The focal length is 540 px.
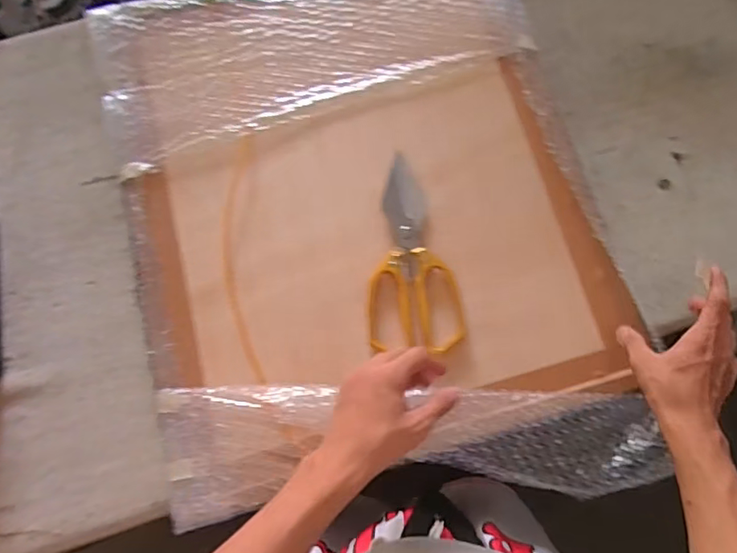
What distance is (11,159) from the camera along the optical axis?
685 mm

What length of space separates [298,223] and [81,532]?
1.261 ft

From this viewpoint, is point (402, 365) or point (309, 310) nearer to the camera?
point (402, 365)

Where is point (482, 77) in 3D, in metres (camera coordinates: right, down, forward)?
(0.137, -0.238, 0.638)

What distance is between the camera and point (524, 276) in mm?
591

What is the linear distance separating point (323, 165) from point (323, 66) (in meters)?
0.129

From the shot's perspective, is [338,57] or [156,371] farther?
[338,57]

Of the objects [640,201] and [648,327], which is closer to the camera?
[648,327]

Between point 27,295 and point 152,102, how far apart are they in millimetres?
265

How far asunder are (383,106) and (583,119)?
0.239 m

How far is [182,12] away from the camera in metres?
0.693

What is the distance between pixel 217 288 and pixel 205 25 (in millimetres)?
338

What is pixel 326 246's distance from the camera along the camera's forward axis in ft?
1.995

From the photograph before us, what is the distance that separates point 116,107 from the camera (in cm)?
67.5

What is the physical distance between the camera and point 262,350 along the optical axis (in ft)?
1.908

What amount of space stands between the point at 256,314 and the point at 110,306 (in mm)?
174

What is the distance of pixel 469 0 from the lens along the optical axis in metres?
0.666

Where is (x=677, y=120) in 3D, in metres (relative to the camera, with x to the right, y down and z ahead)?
(0.377, -0.191, 0.631)

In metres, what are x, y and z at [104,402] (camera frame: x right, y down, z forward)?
(-0.283, 0.136, 0.607)

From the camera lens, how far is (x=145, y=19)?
0.695 meters

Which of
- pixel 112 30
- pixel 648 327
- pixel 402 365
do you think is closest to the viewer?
pixel 402 365

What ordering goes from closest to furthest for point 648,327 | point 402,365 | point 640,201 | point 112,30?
point 402,365
point 648,327
point 640,201
point 112,30

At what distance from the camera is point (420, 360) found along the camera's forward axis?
0.449 m
